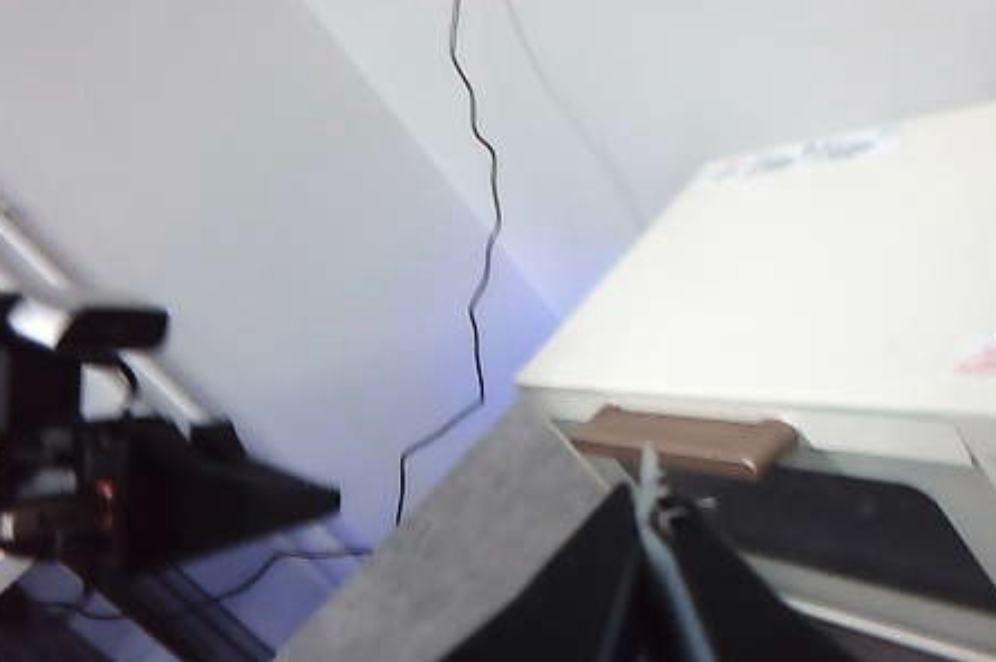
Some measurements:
Figure out whether the oven at x=970, y=385 lies left or right of the hand. Use a full sentence. Relative to the gripper, the oven at x=970, y=385 is on the right.
How far must I push the gripper forward so the fingertips line up with the oven at x=970, y=385? Use a full sentence. For the fingertips to be even with the oven at x=970, y=385, the arm must advance 190 mm.
